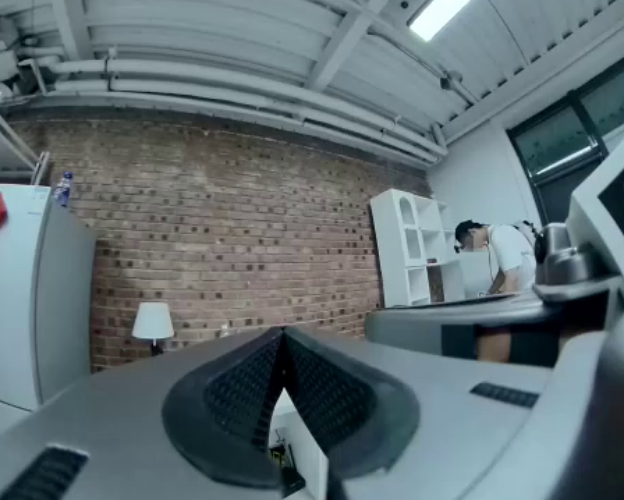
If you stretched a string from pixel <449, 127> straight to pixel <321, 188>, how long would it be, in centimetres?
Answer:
203.7
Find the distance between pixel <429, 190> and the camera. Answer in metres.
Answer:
2.636
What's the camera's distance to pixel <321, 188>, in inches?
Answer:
68.5
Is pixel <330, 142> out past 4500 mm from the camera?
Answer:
no
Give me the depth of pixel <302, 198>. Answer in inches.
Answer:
64.3
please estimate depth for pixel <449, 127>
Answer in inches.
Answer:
87.6
